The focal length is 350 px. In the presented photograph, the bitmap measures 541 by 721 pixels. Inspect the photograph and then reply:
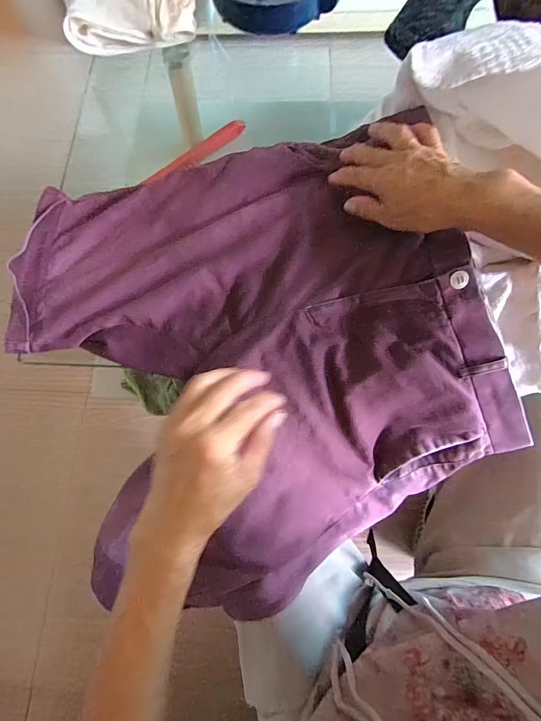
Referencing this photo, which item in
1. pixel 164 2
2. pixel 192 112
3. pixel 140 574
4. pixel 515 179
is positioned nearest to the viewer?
pixel 140 574

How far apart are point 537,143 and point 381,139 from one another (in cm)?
15.4

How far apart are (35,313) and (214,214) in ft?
0.773

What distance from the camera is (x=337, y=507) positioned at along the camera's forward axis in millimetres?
394

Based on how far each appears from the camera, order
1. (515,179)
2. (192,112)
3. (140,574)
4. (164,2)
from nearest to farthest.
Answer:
(140,574) < (515,179) < (164,2) < (192,112)

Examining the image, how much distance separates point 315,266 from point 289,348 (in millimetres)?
99

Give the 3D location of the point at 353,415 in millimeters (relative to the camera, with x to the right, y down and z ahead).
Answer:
(91, 62, 391)

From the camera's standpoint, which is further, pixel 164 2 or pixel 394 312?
pixel 164 2

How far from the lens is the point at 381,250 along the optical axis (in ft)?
1.284

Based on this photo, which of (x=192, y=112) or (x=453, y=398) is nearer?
(x=453, y=398)

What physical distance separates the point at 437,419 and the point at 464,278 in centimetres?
14.7

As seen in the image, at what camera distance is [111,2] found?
533 mm

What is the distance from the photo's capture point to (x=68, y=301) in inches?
14.94

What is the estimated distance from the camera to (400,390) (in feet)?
1.249

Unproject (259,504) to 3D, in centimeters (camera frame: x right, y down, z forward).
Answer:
(-1.2, 15.0, 35.7)

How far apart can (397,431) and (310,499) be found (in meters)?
0.124

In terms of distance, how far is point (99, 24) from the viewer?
0.539 meters

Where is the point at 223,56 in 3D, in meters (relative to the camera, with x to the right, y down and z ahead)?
(-0.097, -0.606, 0.727)

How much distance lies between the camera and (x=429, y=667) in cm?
26.5

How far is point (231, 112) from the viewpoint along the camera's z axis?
0.798 meters

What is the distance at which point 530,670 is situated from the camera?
0.224 meters

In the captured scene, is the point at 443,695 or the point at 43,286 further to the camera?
the point at 43,286

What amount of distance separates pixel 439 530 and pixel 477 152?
0.501m
